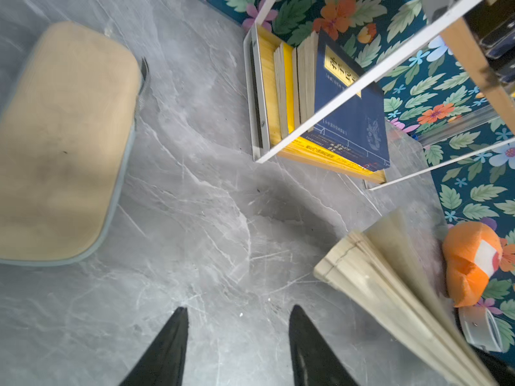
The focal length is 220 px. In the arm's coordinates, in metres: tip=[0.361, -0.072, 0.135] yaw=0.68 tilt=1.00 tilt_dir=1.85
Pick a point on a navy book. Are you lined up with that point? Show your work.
Navy book: at (350, 132)
Spot straight below the gripper: (165, 310)
Gap right in the image ≈ 0.200 m
Gap up in the image ≈ 0.203 m
Image right, in the arm's axes = (cos(yaw), sin(yaw)) = (cos(0.68), sin(0.68)) = (0.778, 0.629)
Image up, in the arm's axes = (-sin(yaw), cos(yaw)) = (-0.629, 0.778)
Move = gap right × image right + gap up × image up = 0.200 × (0.778, 0.629) + 0.203 × (-0.629, 0.778) = (0.028, 0.284) m
New position = tip + move = (0.361, -0.072) + (0.028, 0.284) = (0.389, 0.212) m
Length of the move = √(0.028² + 0.284²) = 0.285 m
Lined up (within 0.02 m)? 0.285 ≥ 0.02, so no
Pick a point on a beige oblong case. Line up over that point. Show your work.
Beige oblong case: at (39, 200)
Spot straight below the gripper: (165, 310)
Gap right in the image ≈ -0.095 m
Gap up in the image ≈ 0.060 m
Image right, in the arm's axes = (cos(yaw), sin(yaw)) = (cos(0.68), sin(0.68)) = (0.778, 0.629)
Image up, in the arm's axes = (-sin(yaw), cos(yaw)) = (-0.629, 0.778)
Move = gap right × image right + gap up × image up = -0.095 × (0.778, 0.629) + 0.060 × (-0.629, 0.778) = (-0.112, -0.013) m
New position = tip + move = (0.361, -0.072) + (-0.112, -0.013) = (0.249, -0.085) m
Length of the move = √((-0.112)² + (-0.013)²) = 0.113 m
Lined up before moving (within 0.02 m)? 0.113 ≥ 0.02, so no
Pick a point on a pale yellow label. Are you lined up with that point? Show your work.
Pale yellow label: at (335, 65)
Spot straight below the gripper: (165, 310)
Gap right in the image ≈ 0.161 m
Gap up in the image ≈ 0.279 m
Image right, in the arm's axes = (cos(yaw), sin(yaw)) = (cos(0.68), sin(0.68)) = (0.778, 0.629)
Image up, in the arm's axes = (-sin(yaw), cos(yaw)) = (-0.629, 0.778)
Move = gap right × image right + gap up × image up = 0.161 × (0.778, 0.629) + 0.279 × (-0.629, 0.778) = (-0.050, 0.318) m
New position = tip + move = (0.361, -0.072) + (-0.050, 0.318) = (0.311, 0.246) m
Length of the move = √((-0.050)² + 0.318²) = 0.322 m
Lined up (within 0.02 m)? 0.322 ≥ 0.02, so no
